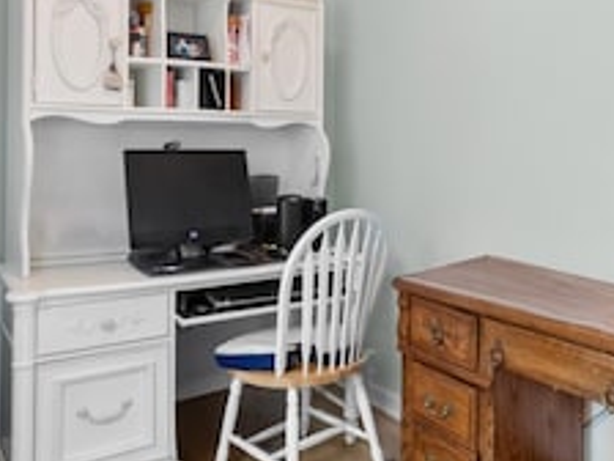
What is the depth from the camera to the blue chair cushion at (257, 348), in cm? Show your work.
Edge pixels: (213, 357), (300, 344)
Actual size across the line of sight ≈ 31.6 cm
Size in pixels = √((300 - 213)² + (357 - 344)²) = 88 px
Focal length ≈ 670 px
Distance = focal length × actual size / size in pixels = 670 × 31.6 / 88 = 240.6 cm
